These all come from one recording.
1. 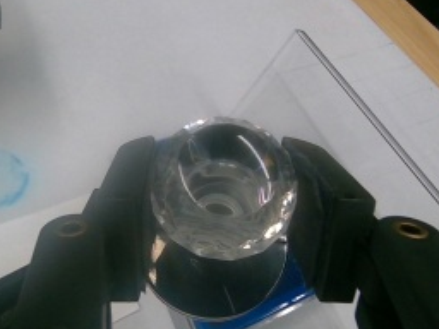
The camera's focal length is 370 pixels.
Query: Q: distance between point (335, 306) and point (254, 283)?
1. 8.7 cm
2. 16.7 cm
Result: 2. 16.7 cm
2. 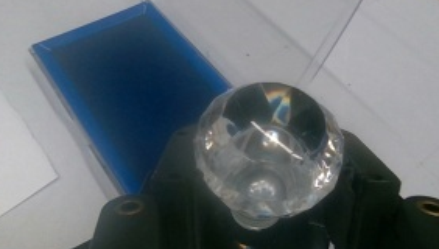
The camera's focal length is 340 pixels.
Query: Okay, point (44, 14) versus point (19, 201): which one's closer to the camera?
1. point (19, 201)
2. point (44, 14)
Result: 1. point (19, 201)
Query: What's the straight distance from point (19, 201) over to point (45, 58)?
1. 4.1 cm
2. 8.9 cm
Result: 2. 8.9 cm
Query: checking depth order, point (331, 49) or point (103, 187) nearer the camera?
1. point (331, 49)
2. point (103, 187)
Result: 2. point (103, 187)
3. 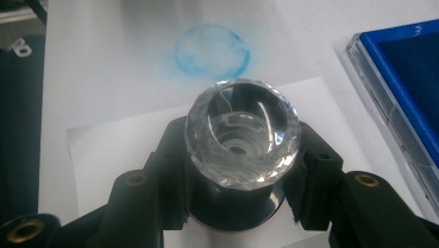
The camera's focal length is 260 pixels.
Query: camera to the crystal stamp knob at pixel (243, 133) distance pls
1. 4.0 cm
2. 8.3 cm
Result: 2. 8.3 cm
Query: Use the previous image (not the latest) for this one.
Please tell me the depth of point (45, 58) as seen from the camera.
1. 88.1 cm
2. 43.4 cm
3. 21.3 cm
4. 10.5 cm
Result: 3. 21.3 cm
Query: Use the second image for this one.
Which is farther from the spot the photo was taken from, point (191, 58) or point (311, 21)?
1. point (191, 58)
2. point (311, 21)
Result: 2. point (311, 21)
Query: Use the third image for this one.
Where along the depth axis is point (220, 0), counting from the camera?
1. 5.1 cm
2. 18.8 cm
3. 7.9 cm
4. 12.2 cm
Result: 2. 18.8 cm
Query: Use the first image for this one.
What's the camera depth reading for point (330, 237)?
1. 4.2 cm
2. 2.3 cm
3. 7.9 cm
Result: 3. 7.9 cm
